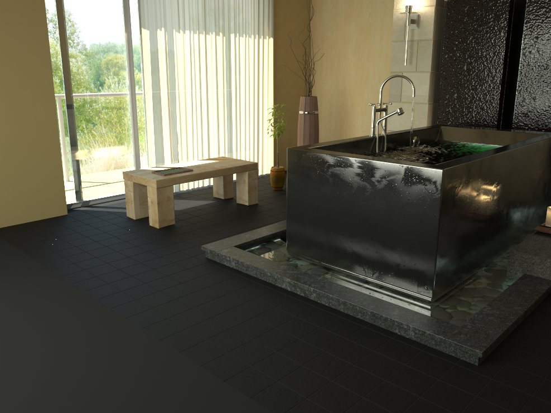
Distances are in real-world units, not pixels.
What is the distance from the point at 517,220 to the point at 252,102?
3266mm

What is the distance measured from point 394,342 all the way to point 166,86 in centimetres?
353

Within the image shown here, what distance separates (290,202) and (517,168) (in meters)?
1.52

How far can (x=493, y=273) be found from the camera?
3.06 meters

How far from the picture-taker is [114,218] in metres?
4.29

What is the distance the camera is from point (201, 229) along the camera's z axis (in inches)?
157

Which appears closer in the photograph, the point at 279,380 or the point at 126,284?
the point at 279,380

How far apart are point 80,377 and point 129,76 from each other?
11.1 ft

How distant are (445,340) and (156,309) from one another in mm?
1451

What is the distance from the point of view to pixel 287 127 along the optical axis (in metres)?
6.26

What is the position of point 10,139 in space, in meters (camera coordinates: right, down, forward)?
(-2.12, -0.54, 3.96)

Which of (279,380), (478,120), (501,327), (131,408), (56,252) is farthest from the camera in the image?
(478,120)

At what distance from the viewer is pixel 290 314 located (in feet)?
8.46

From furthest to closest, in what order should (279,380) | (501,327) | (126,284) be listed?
(126,284) > (501,327) > (279,380)

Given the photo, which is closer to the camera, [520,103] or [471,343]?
[471,343]

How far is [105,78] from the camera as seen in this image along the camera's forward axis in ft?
15.1

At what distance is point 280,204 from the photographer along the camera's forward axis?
4.74m

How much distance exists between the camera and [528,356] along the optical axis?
220 centimetres

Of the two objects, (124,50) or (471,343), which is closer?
(471,343)

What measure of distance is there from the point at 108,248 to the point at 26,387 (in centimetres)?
162

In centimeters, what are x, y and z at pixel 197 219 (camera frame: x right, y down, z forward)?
(-67, 11, 424)

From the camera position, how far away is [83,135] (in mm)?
4550

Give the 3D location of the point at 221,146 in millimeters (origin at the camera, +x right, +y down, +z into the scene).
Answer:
(-596, -662, 5471)
